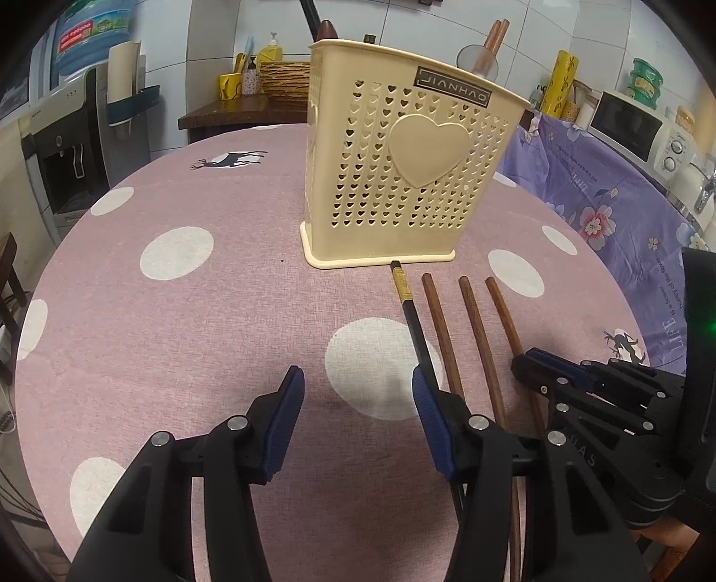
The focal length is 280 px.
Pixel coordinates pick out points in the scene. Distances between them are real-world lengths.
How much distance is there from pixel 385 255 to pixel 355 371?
0.101 metres

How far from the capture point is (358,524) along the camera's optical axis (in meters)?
0.098

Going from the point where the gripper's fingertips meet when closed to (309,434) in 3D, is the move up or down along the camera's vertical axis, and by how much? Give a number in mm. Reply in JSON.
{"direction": "down", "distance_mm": 33}

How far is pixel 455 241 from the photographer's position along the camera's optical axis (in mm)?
224

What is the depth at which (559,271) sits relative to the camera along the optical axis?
0.274m

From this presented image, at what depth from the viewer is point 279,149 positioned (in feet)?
1.187

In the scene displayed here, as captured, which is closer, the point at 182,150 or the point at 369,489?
the point at 369,489

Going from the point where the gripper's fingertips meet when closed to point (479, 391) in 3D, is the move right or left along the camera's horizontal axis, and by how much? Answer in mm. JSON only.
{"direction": "right", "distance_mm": 77}

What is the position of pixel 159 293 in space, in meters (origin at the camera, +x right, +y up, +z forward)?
(-0.146, 0.005, 0.163)

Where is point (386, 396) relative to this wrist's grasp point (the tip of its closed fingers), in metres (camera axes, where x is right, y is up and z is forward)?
(0.016, -0.019, 0.016)

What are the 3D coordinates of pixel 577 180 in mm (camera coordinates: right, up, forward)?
(753, 414, 652)

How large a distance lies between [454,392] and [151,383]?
18.1cm

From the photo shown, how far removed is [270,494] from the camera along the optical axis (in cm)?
10.1

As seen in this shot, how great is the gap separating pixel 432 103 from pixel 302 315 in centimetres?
15.2

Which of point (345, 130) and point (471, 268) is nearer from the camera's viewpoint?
point (345, 130)

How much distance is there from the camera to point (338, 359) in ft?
0.516

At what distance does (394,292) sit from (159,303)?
0.174m

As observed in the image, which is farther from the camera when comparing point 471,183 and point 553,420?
point 471,183

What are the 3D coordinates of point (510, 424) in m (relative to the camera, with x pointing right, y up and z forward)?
(0.096, -0.078, 0.141)

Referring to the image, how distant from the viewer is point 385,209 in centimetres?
18.0

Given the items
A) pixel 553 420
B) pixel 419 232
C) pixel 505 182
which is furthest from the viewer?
pixel 505 182

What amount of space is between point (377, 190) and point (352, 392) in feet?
0.406

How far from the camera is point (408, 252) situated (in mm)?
220

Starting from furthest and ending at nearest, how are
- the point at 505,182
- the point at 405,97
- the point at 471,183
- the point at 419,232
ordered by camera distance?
the point at 505,182 > the point at 419,232 > the point at 471,183 > the point at 405,97

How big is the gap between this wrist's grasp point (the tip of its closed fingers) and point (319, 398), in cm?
2.9

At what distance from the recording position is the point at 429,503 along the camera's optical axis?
108 millimetres

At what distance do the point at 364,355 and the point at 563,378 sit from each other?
122 millimetres
